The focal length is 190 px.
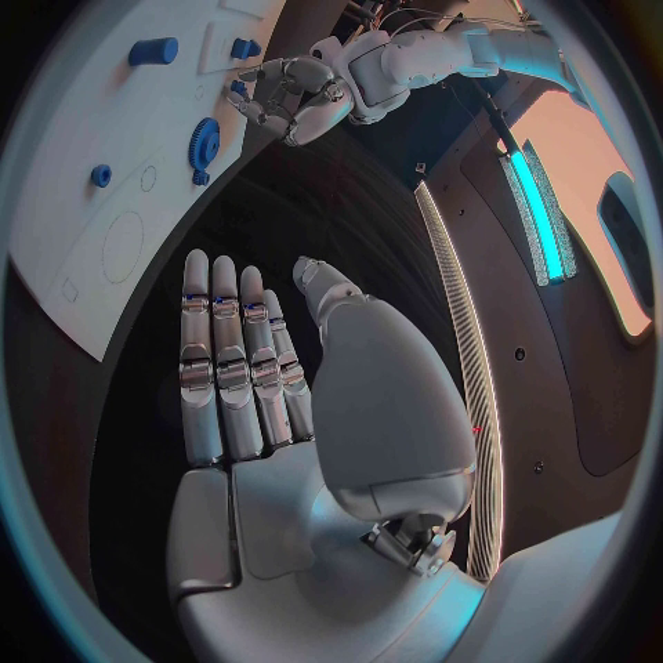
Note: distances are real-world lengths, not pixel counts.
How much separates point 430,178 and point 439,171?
0.718ft

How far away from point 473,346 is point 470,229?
1.095 metres

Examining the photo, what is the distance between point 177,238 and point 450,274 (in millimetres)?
2392

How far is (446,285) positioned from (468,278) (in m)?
0.299

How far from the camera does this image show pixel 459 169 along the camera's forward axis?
6.071 ft

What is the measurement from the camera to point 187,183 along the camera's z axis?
18.3 cm

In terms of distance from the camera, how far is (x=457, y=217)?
182.7 centimetres

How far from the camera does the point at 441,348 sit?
1.319 m

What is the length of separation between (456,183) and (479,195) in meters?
0.505

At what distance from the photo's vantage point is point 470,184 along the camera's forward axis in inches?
65.56

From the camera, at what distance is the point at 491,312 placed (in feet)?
4.289

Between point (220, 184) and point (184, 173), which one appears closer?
point (184, 173)

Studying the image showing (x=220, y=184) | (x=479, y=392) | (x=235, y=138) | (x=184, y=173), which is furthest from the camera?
(x=479, y=392)

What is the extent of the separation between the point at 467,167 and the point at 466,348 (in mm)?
2000

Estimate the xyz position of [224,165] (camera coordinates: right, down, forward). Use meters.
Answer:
(-0.191, -0.249, 0.265)

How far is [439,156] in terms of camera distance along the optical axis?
2205 millimetres

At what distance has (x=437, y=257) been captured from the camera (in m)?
2.086

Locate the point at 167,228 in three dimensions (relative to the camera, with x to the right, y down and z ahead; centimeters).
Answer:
(-21.6, -11.2, 18.4)

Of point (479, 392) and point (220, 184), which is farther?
point (479, 392)

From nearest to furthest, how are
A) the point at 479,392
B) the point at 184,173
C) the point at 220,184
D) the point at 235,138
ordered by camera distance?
1. the point at 184,173
2. the point at 235,138
3. the point at 220,184
4. the point at 479,392

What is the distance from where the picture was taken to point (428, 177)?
244.7 cm

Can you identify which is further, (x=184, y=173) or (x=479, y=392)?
(x=479, y=392)

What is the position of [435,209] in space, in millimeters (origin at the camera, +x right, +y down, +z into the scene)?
(1599, -1425, 2225)
